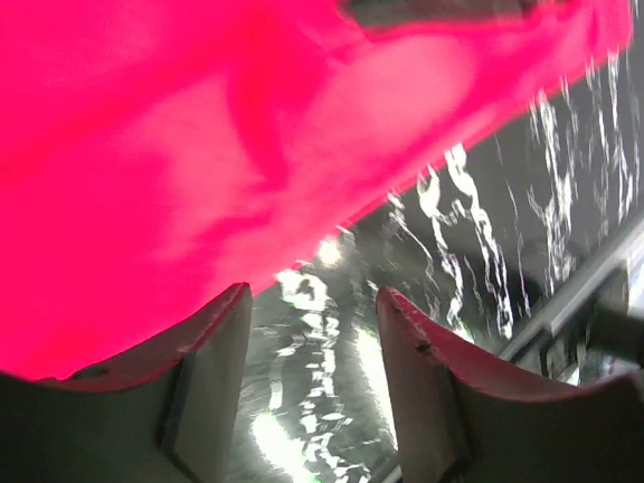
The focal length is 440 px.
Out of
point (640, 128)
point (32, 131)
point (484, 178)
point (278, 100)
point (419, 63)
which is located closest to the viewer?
point (32, 131)

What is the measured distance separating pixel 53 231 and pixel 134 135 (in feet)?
0.183

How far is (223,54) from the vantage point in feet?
0.721

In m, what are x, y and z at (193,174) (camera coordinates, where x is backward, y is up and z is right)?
(-0.219, 0.033, -0.064)

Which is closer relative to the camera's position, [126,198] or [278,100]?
[126,198]

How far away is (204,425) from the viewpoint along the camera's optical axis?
0.316 ft

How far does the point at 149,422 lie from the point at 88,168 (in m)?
0.159

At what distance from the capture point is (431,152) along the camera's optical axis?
31.1 centimetres

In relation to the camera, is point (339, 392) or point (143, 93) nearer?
point (143, 93)

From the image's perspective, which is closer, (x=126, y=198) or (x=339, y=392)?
(x=126, y=198)

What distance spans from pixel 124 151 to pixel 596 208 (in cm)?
51.7

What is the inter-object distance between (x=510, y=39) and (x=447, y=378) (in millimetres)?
369

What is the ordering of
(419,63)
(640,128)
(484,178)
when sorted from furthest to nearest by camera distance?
(640,128) → (484,178) → (419,63)

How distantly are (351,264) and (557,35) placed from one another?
297mm

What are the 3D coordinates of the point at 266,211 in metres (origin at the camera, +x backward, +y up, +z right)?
(-0.245, 0.017, -0.031)

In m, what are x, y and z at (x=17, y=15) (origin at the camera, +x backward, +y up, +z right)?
(-0.171, 0.091, -0.122)

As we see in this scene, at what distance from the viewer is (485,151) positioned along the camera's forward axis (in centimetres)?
37.3

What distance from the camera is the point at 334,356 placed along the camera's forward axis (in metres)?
0.310

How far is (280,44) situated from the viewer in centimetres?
23.8

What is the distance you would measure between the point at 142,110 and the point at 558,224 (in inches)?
16.85

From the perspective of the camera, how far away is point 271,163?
0.244m

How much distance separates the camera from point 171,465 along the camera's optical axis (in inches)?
3.02

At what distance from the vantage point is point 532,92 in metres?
0.385
